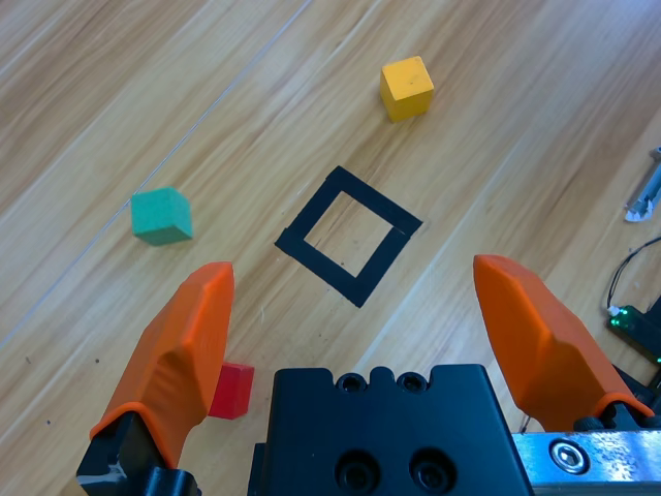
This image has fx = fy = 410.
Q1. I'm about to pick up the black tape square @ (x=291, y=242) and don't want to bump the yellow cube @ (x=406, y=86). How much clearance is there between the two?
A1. 0.066 m

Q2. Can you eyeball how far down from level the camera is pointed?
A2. 74°

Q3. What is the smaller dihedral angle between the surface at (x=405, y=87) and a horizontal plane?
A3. 1°

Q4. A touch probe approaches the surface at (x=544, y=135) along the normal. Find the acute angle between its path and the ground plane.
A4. 90°

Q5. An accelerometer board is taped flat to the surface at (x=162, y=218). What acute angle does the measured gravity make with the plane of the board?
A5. 89°

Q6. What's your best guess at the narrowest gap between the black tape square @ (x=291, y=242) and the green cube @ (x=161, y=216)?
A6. 0.079 m

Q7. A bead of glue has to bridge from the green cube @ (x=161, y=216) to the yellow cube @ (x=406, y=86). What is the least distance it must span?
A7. 0.215 m

